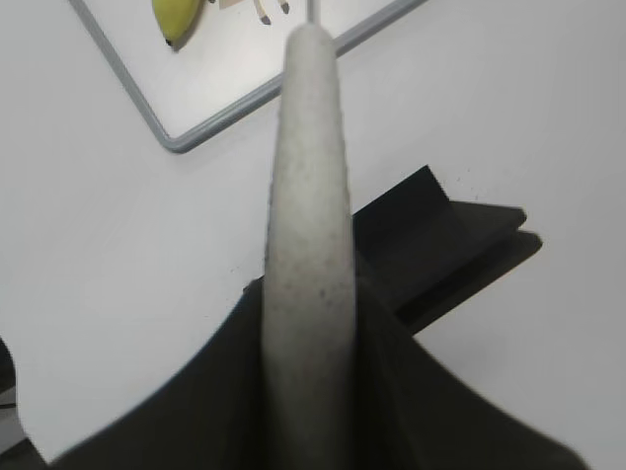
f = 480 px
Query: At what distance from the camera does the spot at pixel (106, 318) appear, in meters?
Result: The depth is 0.354 meters.
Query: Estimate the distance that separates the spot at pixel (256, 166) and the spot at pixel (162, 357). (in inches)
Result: About 6.1 inches apart.
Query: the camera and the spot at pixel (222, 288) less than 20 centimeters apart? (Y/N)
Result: N
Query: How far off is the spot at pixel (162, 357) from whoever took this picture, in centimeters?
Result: Close to 35.9 centimeters.
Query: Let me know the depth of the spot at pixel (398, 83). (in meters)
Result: Approximately 0.343 meters.
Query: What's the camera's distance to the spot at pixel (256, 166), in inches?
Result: Somewhere near 13.7 inches.
